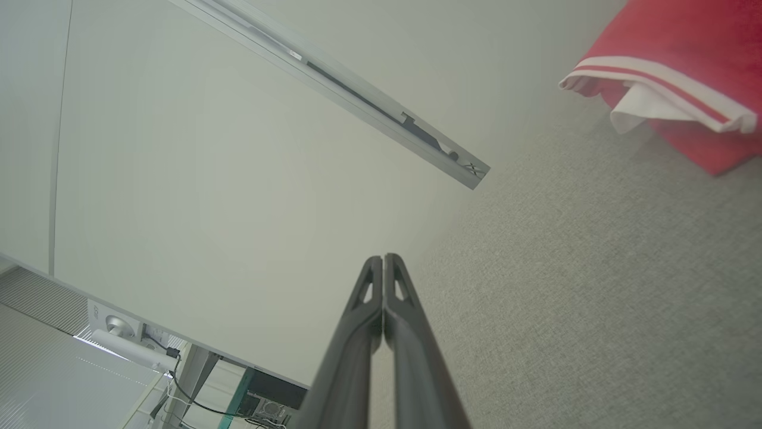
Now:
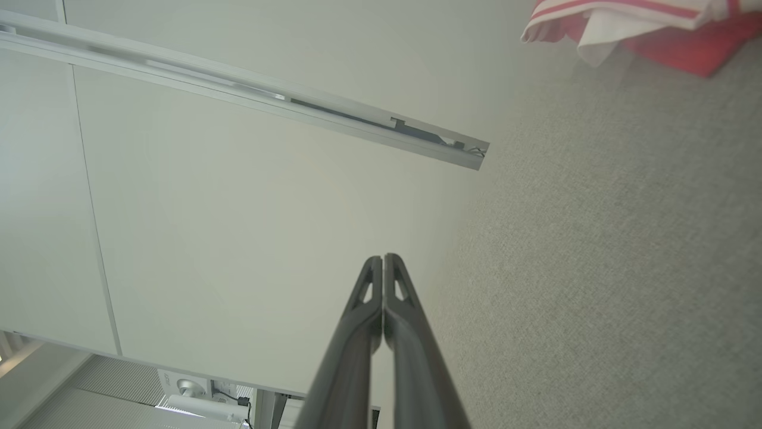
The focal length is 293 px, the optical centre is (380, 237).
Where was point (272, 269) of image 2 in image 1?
[241, 228]
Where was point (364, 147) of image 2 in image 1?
[367, 133]
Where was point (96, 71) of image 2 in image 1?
out of view
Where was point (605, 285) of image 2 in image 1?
[575, 331]
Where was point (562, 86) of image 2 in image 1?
[578, 137]
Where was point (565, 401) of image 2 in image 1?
[511, 425]
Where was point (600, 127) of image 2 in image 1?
[606, 188]
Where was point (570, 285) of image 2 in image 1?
[542, 322]
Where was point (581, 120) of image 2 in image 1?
[589, 176]
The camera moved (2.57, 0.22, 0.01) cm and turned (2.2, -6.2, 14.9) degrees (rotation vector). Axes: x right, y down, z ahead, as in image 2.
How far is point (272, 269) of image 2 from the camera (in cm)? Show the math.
In image 1: (241, 228)
Lens distortion: small
Without the rotation = (241, 228) rotated by (-2.2, 6.2, -14.9) degrees = (281, 270)
Parallax in x = 281 - 272 = 9 px, too small to triangulate
Depth ≈ 88.9 cm
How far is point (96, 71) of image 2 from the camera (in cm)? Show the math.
In image 1: out of view, so can't triangulate
Depth ≈ 65.7 cm
